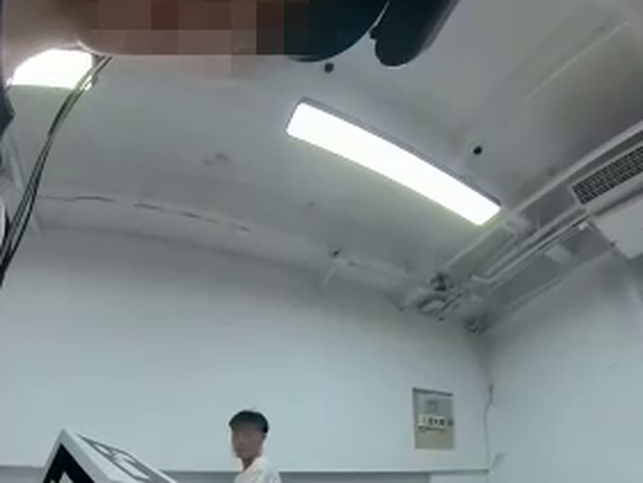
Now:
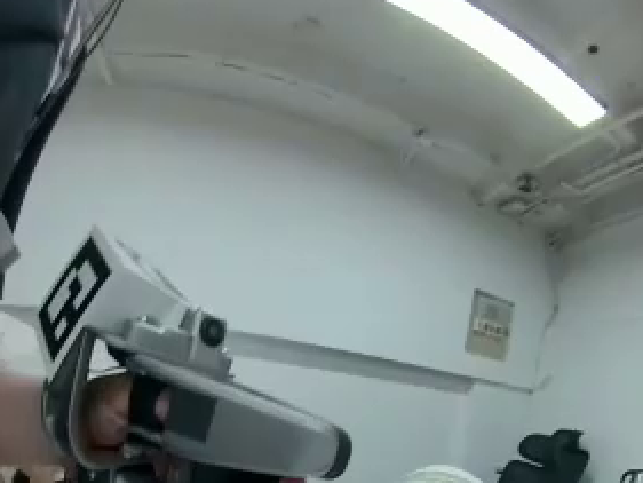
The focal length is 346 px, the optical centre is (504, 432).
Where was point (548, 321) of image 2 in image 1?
[486, 403]
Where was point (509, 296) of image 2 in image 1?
[445, 387]
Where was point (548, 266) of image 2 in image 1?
[474, 352]
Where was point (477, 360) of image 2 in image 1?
[428, 454]
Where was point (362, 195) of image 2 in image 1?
[291, 319]
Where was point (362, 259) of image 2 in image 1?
[301, 381]
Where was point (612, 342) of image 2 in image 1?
[551, 407]
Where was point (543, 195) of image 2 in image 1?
[457, 290]
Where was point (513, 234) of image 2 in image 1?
[437, 329]
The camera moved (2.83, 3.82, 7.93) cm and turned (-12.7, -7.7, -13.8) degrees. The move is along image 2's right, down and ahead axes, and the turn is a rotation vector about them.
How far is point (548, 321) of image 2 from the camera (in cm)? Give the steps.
In image 1: (486, 403)
Lens distortion: small
With the camera's turn undone = (486, 403) rotated by (12.7, 7.7, 13.8) degrees = (550, 325)
Shift in y = 325 − 321 = 4 px, too small to triangulate
Estimated depth ≈ 332.7 cm
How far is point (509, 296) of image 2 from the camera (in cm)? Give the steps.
In image 1: (445, 387)
Lens distortion: small
With the camera's turn undone = (445, 387) rotated by (12.7, 7.7, 13.8) degrees = (512, 299)
Shift in x = 512 − 509 = 3 px, too small to triangulate
Estimated depth ≈ 297.5 cm
